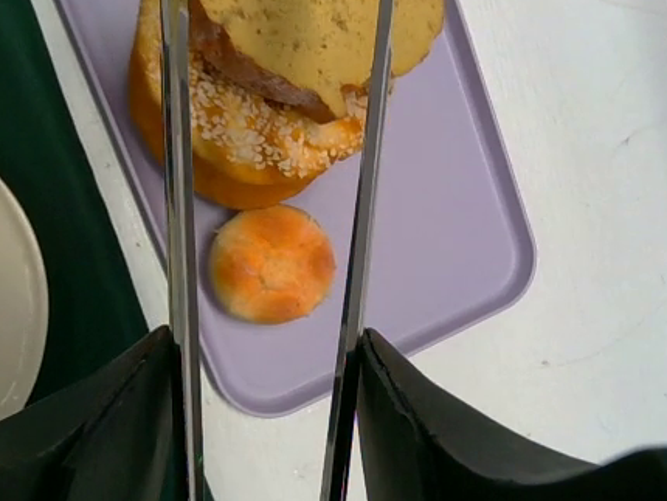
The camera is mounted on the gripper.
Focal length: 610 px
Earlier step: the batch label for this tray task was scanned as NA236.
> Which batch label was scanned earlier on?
The batch label scanned earlier was NA236.
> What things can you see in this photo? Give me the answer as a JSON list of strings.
["tray", "small round bun", "bread topped with seeds", "bread slice with a yellowish-tan face", "rounded pale dish at the left edge", "dark green surface", "white surface", "gripper fingers"]
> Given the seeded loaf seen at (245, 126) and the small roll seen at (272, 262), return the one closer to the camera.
seeded loaf
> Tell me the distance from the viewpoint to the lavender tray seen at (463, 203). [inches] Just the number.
15.6
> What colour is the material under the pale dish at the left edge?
Dark green
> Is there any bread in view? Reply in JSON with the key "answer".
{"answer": "yes"}
